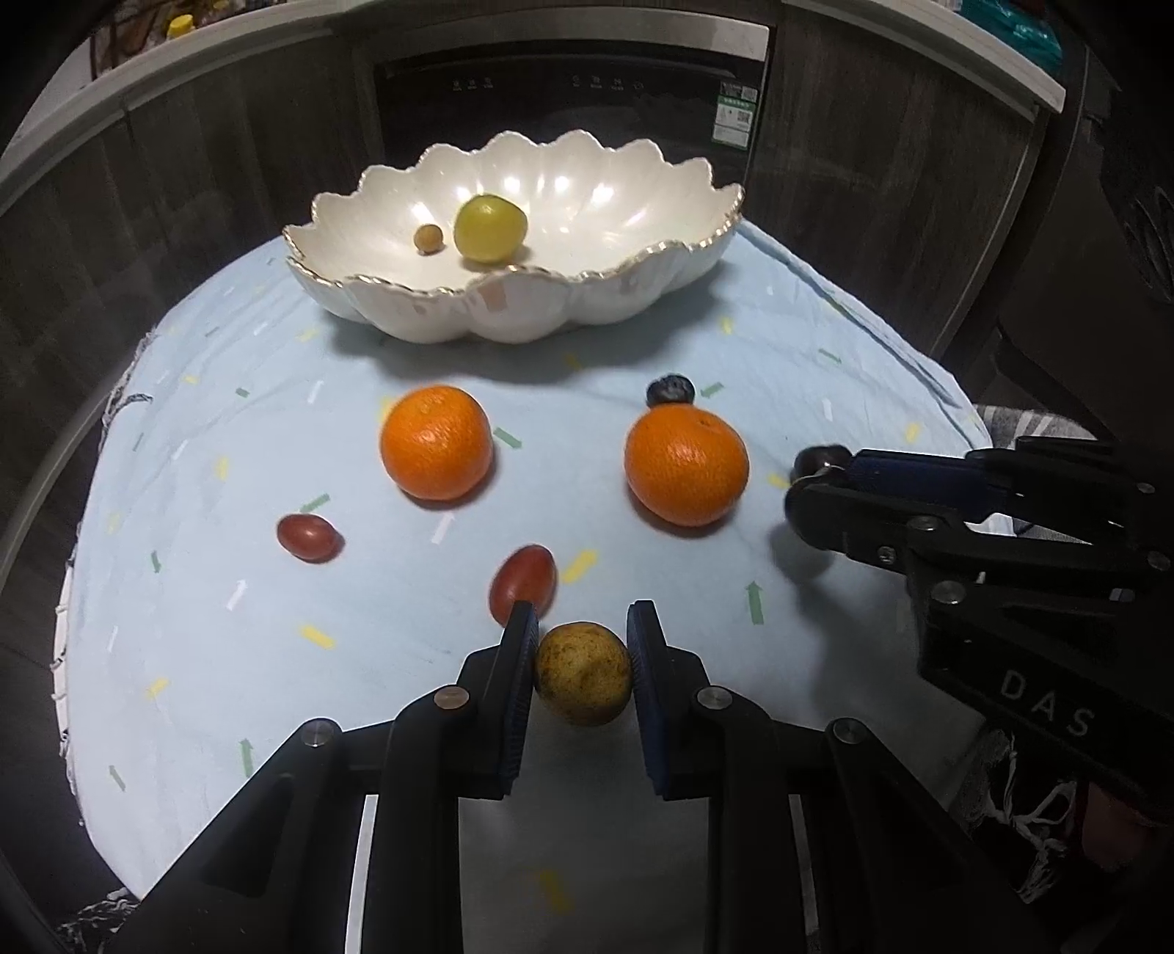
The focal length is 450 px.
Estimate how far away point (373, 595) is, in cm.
14.9
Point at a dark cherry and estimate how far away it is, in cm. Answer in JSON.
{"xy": [303, 534], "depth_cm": 14.8}
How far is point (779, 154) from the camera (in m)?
0.37
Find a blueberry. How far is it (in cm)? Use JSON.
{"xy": [674, 389], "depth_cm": 19.3}
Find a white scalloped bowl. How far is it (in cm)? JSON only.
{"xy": [625, 227], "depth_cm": 29.3}
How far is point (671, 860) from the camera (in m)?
0.10
